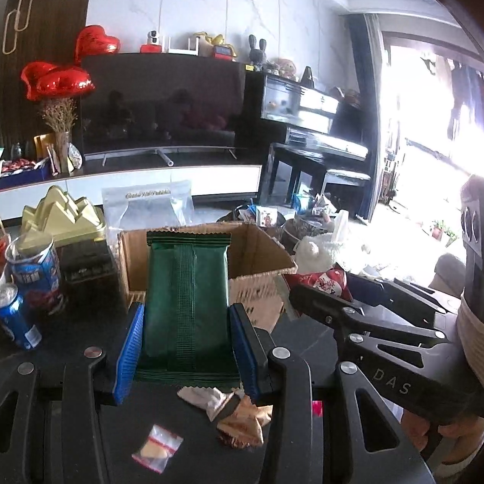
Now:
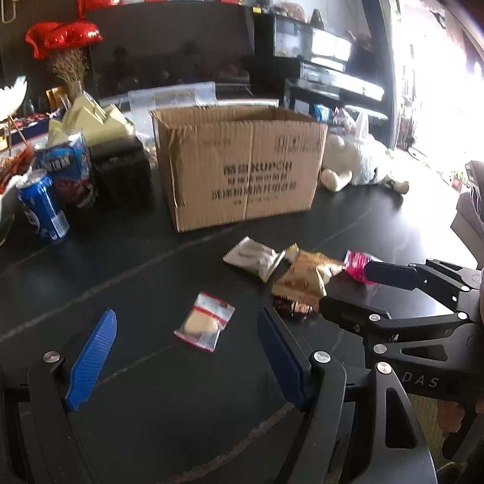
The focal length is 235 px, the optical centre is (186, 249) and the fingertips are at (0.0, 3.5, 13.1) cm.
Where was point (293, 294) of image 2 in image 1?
[234, 432]
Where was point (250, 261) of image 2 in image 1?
[201, 401]
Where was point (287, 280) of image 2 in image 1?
[230, 422]
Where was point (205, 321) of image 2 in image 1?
[157, 450]
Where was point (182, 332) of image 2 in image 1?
[138, 455]
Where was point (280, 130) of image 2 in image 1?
[244, 285]
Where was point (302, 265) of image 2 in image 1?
[244, 411]
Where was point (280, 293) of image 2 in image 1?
[223, 429]
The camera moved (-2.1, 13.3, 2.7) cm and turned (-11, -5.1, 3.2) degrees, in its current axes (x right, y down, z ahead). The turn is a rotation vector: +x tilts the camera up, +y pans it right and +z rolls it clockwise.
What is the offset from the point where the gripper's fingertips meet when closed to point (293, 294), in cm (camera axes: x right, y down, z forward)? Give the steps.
Same point in image 1: (234, 432)
Lens distortion: too large to triangulate
Depth by eye: about 23.4 cm
Right of the camera: about 11.7 cm
Down from the camera: about 4.9 cm
Offset = (right, down, depth) - fingertips = (11.7, 4.9, 23.4) - (0.0, 3.5, 13.1) = (11.7, 1.4, 10.3) cm
If I closed now, would that point be between the fingertips? no
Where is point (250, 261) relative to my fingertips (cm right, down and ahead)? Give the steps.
Same point in image 1: (201, 401)
Lens distortion: too large to triangulate
Depth by eye: about 27.2 cm
Right of the camera: about 7.7 cm
Down from the camera: about 1.4 cm
Offset = (right, down, depth) - fingertips = (7.7, 1.4, 27.2) - (0.0, 3.5, 13.1) = (7.7, -2.1, 14.1) cm
If I closed now, would that point be between the fingertips? no
